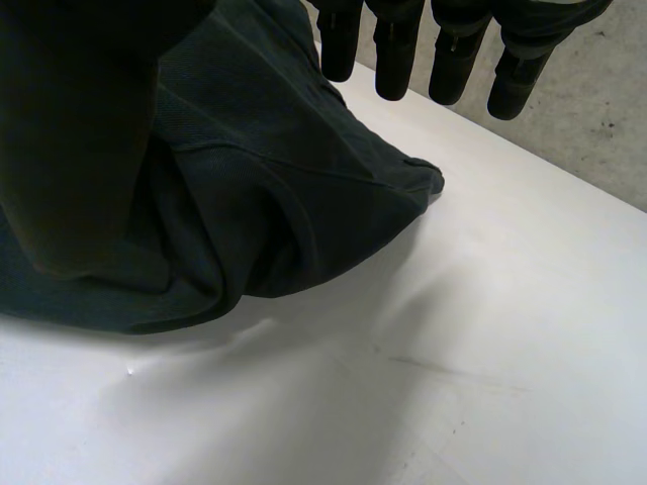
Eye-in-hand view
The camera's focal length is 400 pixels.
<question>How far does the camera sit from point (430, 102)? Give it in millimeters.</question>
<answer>647 millimeters</answer>
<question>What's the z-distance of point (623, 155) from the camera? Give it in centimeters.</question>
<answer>52.9 centimeters</answer>
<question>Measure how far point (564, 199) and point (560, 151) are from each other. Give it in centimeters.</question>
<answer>10.9 centimeters</answer>
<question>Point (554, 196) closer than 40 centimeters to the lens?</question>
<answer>no</answer>
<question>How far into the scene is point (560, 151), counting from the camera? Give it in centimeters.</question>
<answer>57.6 centimeters</answer>
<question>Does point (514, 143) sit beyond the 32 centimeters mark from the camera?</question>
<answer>yes</answer>
